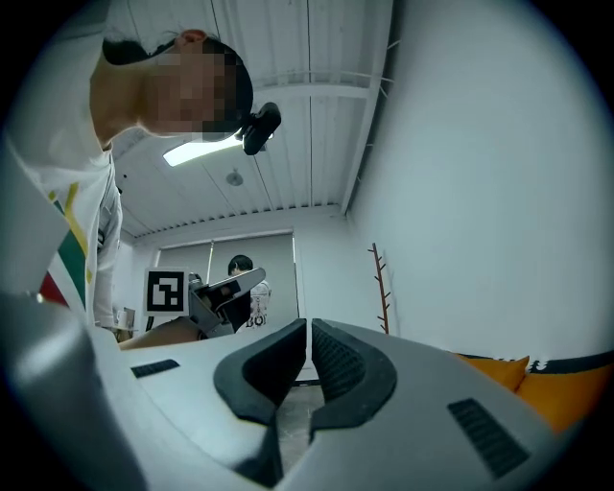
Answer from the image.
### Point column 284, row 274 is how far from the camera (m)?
2.180 metres

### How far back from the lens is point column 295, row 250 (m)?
2.208 metres

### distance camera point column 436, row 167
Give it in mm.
678 millimetres

